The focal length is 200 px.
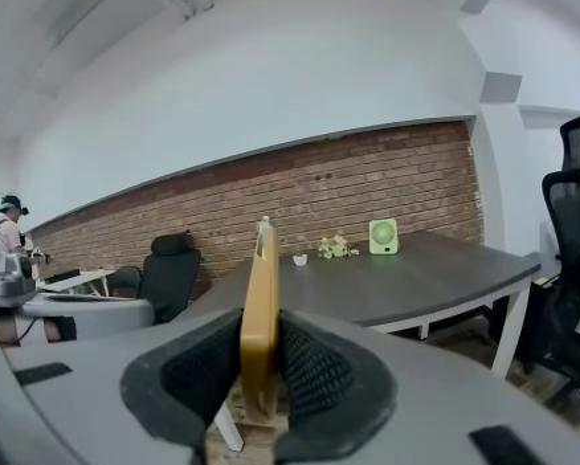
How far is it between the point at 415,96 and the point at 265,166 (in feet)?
3.414

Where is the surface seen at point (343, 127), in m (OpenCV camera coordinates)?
(0.316, -0.587, 1.038)

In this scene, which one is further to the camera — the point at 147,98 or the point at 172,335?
the point at 147,98

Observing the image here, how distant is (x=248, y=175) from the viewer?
126.5 centimetres

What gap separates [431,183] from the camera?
45.58 inches

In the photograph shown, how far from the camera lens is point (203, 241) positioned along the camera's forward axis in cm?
136.1

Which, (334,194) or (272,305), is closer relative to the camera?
(272,305)

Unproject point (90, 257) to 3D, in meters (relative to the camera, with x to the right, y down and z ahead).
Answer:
(-2.119, 0.325, 1.545)

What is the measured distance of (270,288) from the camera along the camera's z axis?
0.115m

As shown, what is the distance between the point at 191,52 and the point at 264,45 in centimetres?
56.7

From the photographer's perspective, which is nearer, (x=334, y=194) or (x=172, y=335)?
(x=172, y=335)

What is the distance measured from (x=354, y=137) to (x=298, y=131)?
37.4 centimetres

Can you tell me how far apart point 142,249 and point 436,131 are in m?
2.414

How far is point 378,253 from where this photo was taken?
95.1cm

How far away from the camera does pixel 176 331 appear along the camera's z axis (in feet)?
0.238

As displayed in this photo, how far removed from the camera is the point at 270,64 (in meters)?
1.007

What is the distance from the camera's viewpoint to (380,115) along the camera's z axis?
1.004 metres

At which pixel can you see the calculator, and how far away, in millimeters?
(258,305), 104 millimeters
